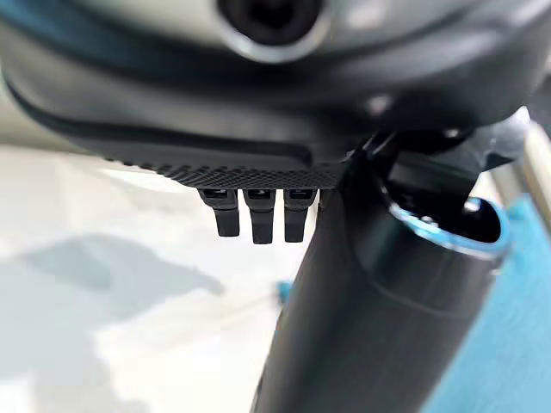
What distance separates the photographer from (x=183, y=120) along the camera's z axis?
0.187 ft

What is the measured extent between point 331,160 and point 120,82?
0.054 m

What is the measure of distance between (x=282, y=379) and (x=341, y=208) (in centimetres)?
7.0

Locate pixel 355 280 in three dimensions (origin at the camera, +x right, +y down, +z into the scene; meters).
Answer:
(0.019, 0.018, 0.076)

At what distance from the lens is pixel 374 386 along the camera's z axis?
0.079 metres

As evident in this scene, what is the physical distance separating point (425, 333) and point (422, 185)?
0.131 ft

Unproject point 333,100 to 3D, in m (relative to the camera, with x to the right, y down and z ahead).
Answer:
(0.009, -0.023, 0.051)

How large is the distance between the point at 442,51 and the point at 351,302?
0.207ft

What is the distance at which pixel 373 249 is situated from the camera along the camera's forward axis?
0.231ft

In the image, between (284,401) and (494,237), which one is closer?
(494,237)

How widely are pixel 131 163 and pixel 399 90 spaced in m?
0.069

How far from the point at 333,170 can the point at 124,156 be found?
0.061m

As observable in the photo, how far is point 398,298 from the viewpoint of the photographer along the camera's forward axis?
6.9 centimetres

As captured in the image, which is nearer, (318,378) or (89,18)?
(89,18)

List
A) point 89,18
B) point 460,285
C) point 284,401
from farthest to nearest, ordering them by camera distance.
1. point 284,401
2. point 460,285
3. point 89,18

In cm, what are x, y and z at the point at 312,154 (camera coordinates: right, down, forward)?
(0.7, -1.7, 7.1)

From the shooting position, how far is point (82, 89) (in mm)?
51

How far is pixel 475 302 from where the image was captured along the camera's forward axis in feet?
0.225

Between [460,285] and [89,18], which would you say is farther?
[460,285]

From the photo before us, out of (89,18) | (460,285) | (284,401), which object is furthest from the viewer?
(284,401)

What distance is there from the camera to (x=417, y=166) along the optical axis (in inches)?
2.66

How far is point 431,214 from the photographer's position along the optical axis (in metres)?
0.072

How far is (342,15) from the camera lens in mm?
43
